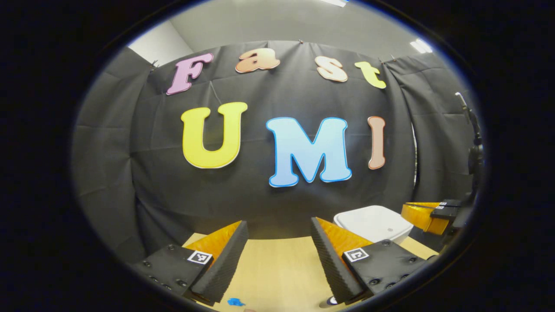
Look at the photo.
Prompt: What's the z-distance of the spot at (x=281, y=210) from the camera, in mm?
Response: roughly 614 mm

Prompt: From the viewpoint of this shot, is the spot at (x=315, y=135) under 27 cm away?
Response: no

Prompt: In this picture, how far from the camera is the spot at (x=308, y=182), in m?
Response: roughly 0.602 m

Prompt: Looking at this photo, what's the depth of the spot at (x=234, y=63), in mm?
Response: roughly 574 mm

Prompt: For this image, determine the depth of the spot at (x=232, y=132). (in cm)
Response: roughly 59.1 cm

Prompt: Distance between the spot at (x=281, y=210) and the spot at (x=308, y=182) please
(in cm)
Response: roughly 19.8 cm

